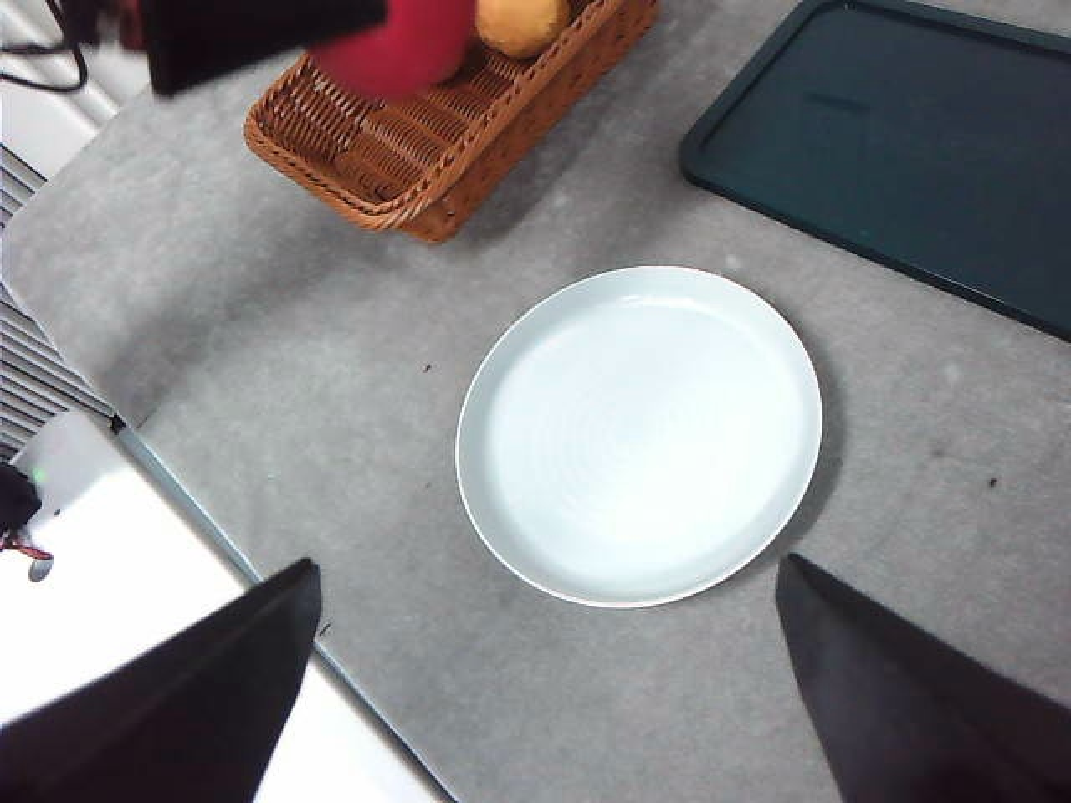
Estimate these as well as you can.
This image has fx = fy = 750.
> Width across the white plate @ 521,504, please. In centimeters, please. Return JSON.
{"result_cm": 18.5}
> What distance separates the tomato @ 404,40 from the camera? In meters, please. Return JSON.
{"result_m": 0.270}
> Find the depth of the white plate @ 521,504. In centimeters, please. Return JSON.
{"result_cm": 39.2}
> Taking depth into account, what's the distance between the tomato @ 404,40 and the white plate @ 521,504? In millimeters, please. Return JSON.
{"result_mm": 222}
